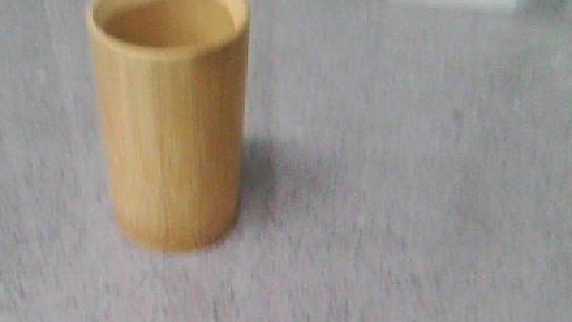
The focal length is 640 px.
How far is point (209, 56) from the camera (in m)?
0.29
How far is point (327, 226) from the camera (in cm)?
39.8
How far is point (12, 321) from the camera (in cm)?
33.6
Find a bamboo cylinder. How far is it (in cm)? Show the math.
Position in the image: (167, 33)
Edge pixels: (100, 112), (243, 112)
Size in pixels = 243 − 100 = 143 px
Actual size ≈ 7.5 cm
Distance = focal length × actual size ÷ size in pixels = 640 × 7.5 ÷ 143 = 33.6 cm
